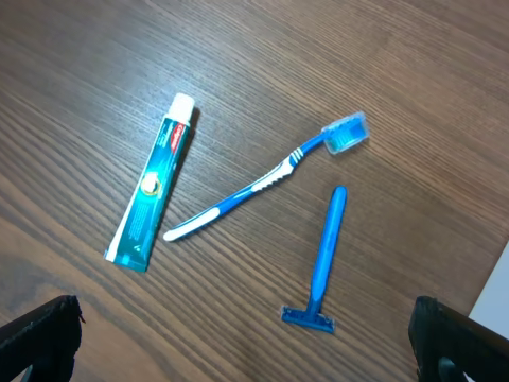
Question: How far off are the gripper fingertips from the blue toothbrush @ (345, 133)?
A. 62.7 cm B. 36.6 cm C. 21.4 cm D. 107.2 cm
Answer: C. 21.4 cm

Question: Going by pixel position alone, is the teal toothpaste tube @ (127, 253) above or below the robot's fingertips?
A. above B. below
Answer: A. above

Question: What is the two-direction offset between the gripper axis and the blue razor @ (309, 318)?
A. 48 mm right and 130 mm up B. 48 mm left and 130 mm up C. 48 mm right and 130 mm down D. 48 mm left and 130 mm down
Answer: C. 48 mm right and 130 mm down

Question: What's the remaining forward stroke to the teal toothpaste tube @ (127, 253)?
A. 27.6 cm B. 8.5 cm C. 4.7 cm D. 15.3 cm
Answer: D. 15.3 cm

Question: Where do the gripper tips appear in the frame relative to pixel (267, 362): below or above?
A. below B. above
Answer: B. above

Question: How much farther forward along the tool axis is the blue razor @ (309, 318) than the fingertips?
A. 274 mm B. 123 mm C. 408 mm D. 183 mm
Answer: B. 123 mm

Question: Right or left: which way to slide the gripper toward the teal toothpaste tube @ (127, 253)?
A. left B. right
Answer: A. left

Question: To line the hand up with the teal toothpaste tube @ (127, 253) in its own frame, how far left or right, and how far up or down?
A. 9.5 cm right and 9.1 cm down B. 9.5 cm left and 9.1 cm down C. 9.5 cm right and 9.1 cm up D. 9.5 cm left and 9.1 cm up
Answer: B. 9.5 cm left and 9.1 cm down

